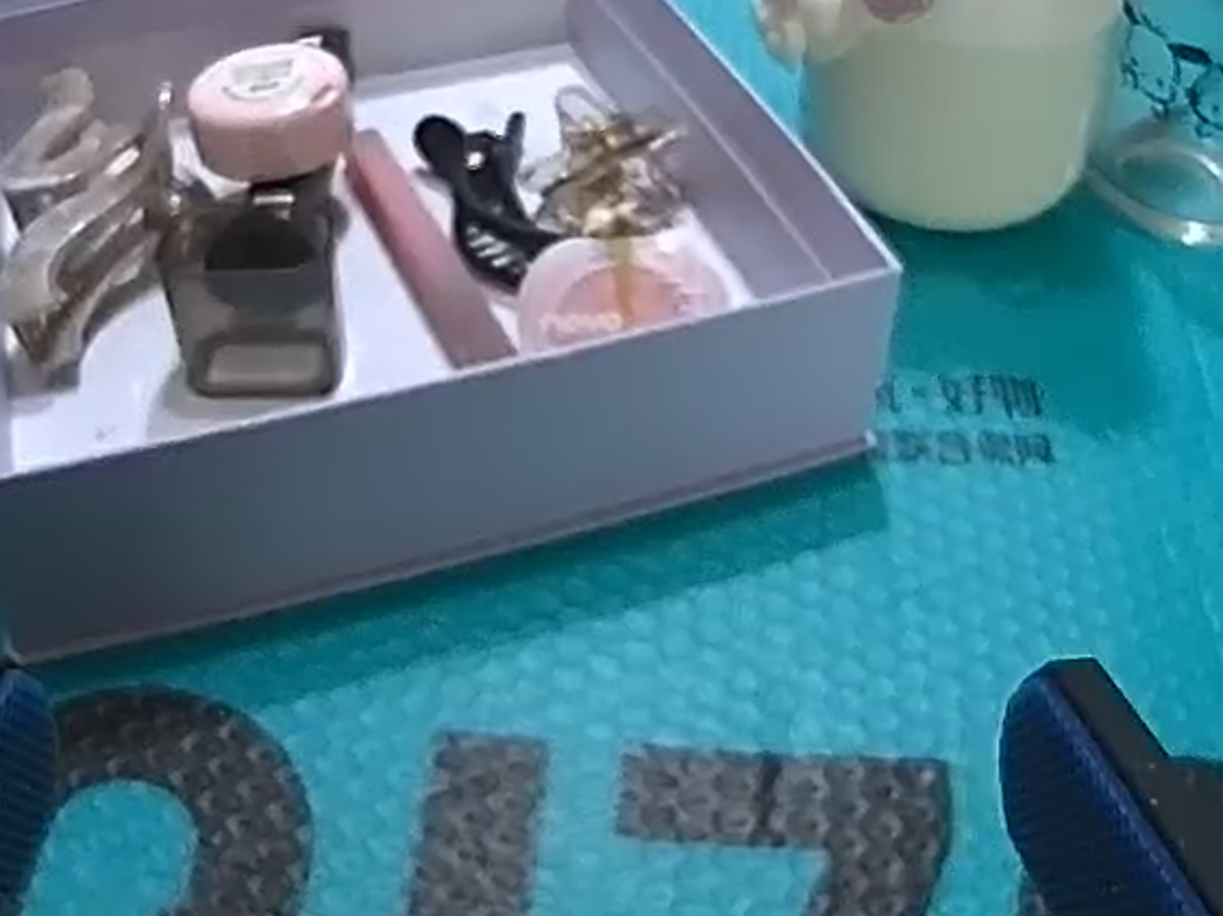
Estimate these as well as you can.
- To stop the black hair clip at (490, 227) from being pushed sideways into the pink round compact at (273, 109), which side of the black hair clip should a stopper go on, right or left, as the camera sees it?
- Left
- Starting at the black hair clip and applying the offset to the pink round compact twice, on which side of the pink round compact do you land, left or right?
- Left
